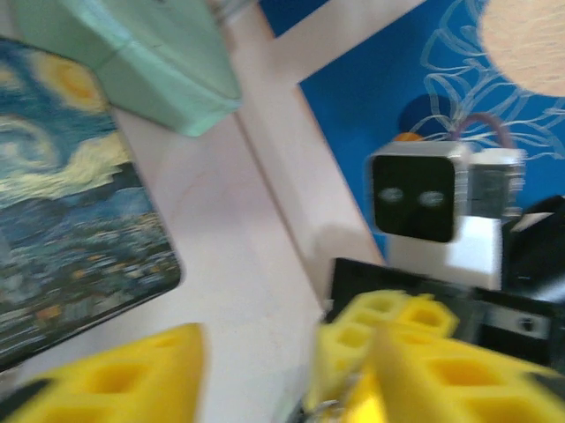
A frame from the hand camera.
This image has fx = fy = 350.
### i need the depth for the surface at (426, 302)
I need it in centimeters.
Around 14.2 cm

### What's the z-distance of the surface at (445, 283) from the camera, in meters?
Around 0.158 m

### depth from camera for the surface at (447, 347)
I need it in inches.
Around 2.9 in

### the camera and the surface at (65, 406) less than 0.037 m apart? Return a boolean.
False

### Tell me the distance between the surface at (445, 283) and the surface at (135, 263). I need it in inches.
Around 6.8 in

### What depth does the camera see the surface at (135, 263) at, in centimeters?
Around 21.1 cm

